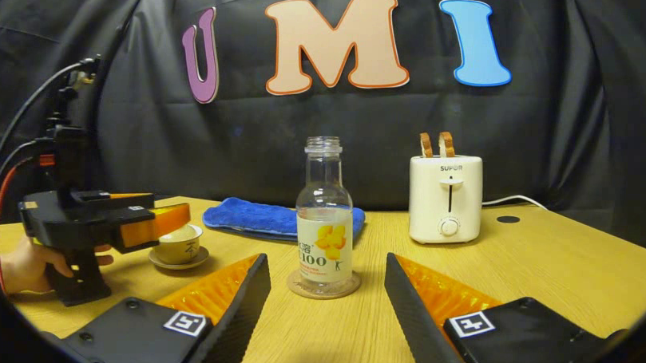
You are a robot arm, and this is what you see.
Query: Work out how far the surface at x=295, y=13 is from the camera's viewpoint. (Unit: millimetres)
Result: 579
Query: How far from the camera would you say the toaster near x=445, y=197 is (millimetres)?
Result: 396
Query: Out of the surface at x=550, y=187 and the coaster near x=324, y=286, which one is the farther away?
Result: surface at x=550, y=187
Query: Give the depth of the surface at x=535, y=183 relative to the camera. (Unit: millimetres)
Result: 544
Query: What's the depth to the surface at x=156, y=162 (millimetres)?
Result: 775
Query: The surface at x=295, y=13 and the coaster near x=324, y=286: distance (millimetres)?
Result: 752
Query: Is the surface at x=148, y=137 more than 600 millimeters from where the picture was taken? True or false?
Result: True
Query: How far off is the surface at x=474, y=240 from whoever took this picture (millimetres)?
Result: 420
